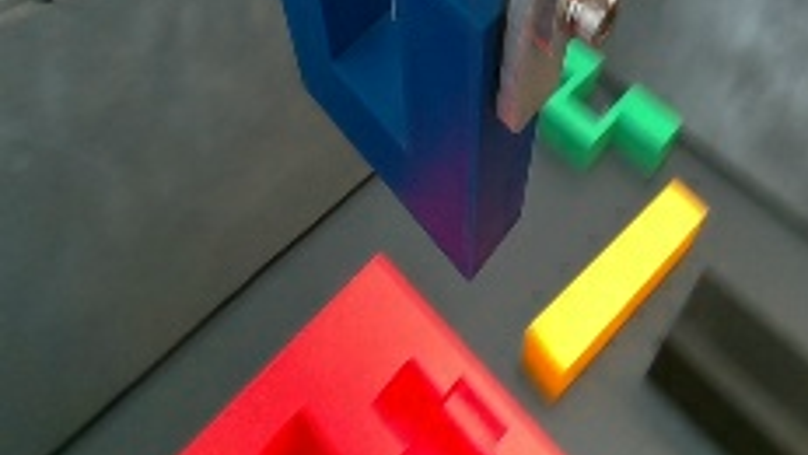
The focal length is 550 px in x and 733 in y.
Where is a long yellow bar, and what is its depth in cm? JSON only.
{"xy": [585, 316], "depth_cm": 42.8}
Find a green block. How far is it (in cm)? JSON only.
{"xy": [641, 127], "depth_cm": 57.0}
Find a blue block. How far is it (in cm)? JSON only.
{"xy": [414, 89], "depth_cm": 15.8}
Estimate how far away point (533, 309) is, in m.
0.472
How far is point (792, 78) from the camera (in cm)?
56.5
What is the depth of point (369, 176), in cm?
53.8
